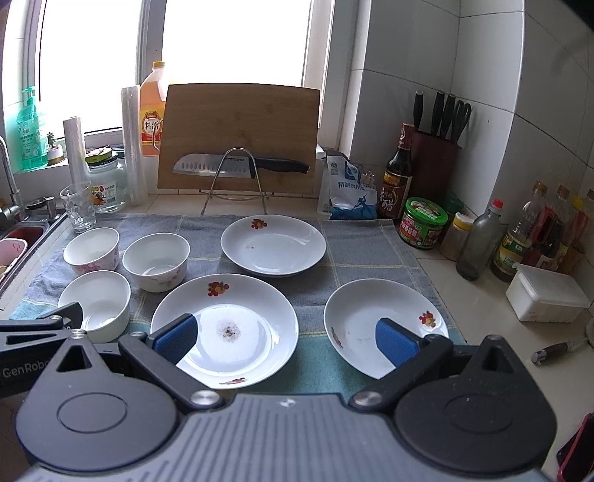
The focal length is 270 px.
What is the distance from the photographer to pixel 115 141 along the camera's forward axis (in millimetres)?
696

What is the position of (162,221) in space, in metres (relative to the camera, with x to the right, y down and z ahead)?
(-0.278, -0.070, 0.568)

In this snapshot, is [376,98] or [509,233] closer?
[509,233]

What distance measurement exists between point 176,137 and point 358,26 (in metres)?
0.55

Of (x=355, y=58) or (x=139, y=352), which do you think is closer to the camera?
(x=139, y=352)

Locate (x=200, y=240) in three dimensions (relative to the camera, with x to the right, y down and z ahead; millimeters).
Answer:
(-172, -23, 526)

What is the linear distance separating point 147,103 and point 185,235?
375 mm

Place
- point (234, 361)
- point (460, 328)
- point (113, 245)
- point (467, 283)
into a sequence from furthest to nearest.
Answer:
point (467, 283), point (113, 245), point (460, 328), point (234, 361)

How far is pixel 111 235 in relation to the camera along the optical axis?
1.438ft

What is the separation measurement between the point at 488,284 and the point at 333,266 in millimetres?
357

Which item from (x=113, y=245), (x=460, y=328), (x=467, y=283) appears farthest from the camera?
(x=467, y=283)

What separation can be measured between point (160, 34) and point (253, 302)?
0.75 metres

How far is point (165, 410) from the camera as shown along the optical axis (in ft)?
0.16

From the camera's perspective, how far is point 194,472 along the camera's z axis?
0.03 m

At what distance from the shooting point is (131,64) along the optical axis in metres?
0.60

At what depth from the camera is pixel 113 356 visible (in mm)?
75

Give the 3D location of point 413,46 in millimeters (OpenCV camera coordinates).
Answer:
(315, -519, 495)

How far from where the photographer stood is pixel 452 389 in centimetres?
5.2

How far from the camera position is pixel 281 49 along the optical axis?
64.4 cm

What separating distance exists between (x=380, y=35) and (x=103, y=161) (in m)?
0.74

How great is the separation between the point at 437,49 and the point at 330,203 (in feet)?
1.73

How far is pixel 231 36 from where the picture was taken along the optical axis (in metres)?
0.60

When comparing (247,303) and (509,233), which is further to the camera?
(509,233)
